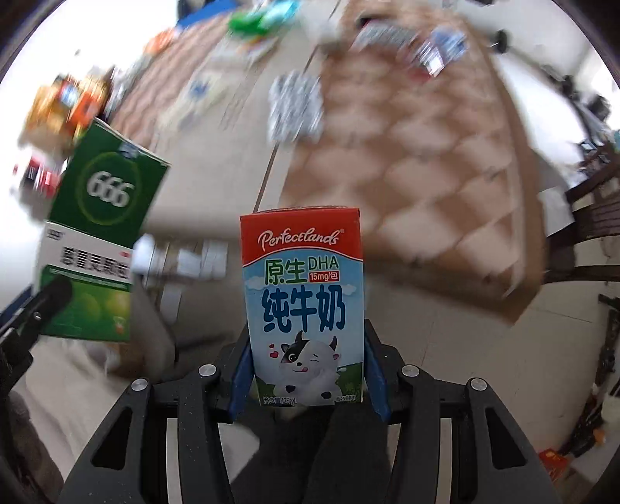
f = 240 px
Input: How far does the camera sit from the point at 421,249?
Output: Somewhere near 203 millimeters.
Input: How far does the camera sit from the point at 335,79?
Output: Somewhere near 250 millimeters.
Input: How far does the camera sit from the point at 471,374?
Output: Somewhere near 726 millimeters.
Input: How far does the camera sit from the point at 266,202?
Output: Somewhere near 239 millimeters.
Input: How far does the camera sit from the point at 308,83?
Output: Somewhere near 256 millimeters.
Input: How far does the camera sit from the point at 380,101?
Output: Somewhere near 232 millimeters.
